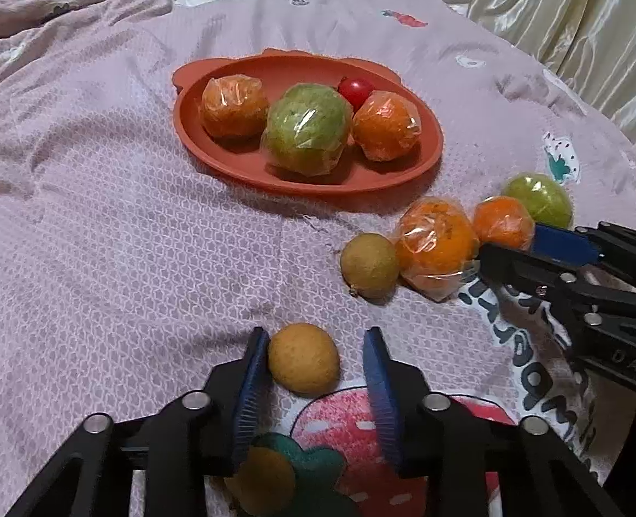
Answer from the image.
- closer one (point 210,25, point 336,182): Point 336,182.
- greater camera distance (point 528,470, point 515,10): Point 515,10.
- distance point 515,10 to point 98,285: 1670 mm.
